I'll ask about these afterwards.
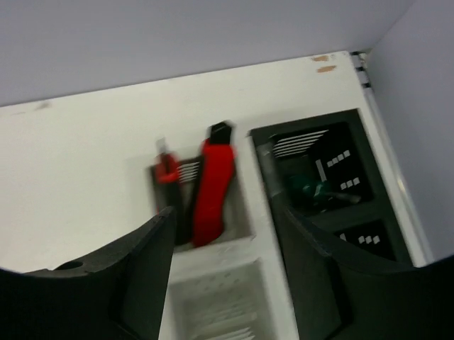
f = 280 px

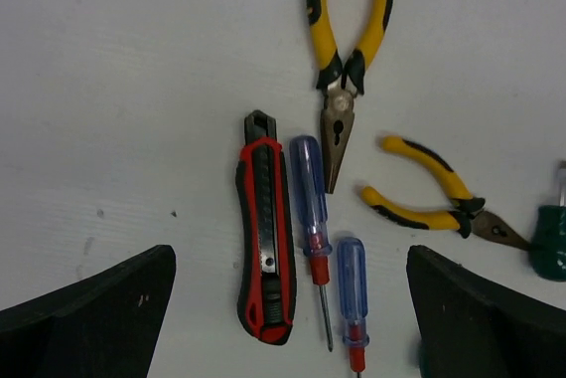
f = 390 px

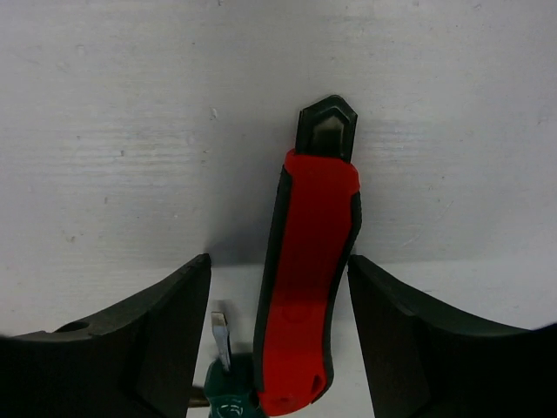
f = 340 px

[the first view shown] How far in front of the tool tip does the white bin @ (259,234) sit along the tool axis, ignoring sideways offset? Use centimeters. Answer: 3.1 cm
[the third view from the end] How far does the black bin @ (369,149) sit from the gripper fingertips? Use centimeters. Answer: 16.9 cm
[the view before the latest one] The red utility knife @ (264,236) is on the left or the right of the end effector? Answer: left
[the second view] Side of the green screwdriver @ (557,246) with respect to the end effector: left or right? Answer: right
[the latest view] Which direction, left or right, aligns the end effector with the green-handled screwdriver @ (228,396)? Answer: left
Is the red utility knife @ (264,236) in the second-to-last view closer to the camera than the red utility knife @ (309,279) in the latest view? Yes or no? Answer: no
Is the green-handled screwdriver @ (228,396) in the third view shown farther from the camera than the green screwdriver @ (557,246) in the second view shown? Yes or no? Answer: no
